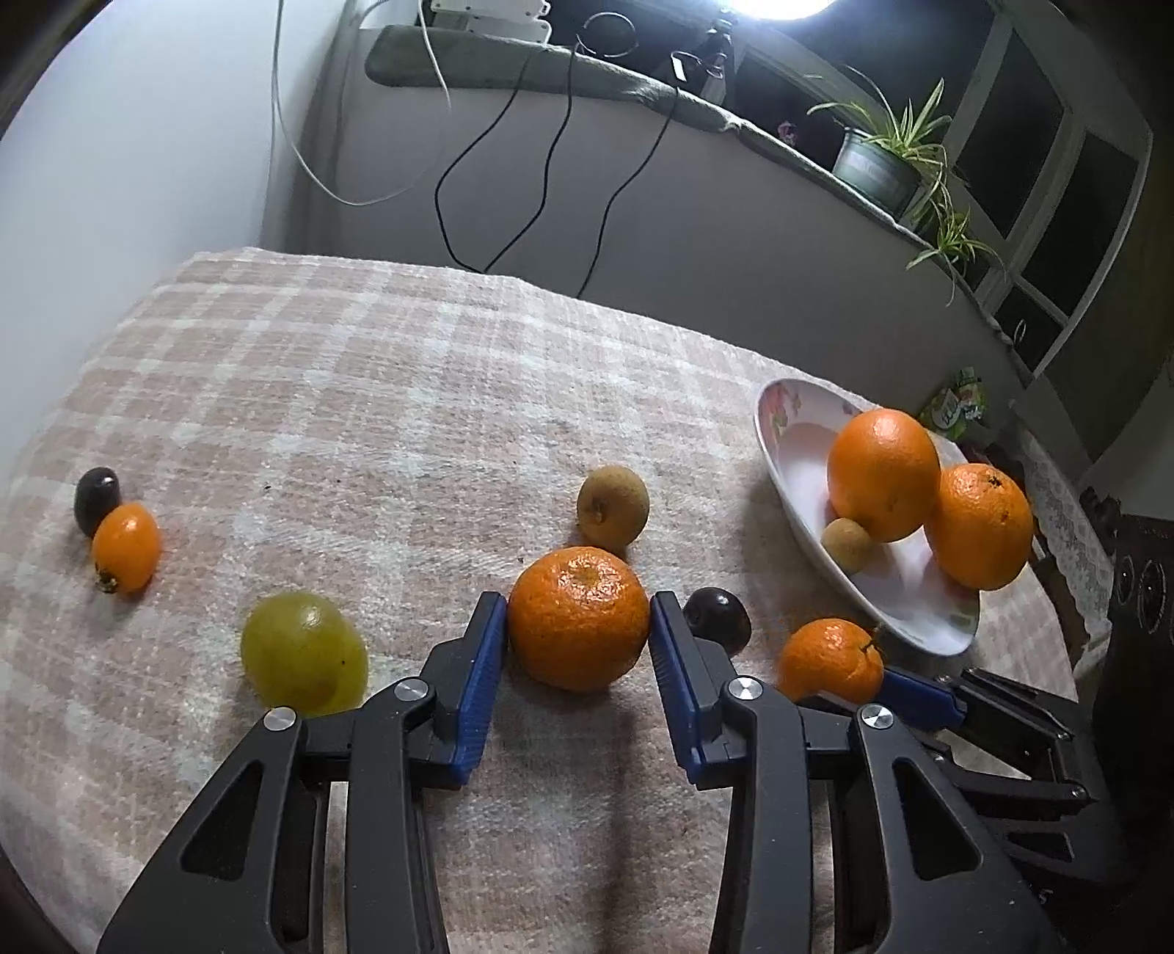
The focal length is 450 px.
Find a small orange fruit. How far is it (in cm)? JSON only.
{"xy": [577, 614], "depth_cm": 10.5}
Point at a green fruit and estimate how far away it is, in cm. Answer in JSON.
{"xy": [303, 657], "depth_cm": 8.1}
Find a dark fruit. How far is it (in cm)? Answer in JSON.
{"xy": [715, 614], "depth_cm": 13.3}
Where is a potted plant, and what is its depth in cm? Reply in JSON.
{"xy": [890, 180], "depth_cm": 45.4}
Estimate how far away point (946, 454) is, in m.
0.394
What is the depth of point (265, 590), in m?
0.107
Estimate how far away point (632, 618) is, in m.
0.109
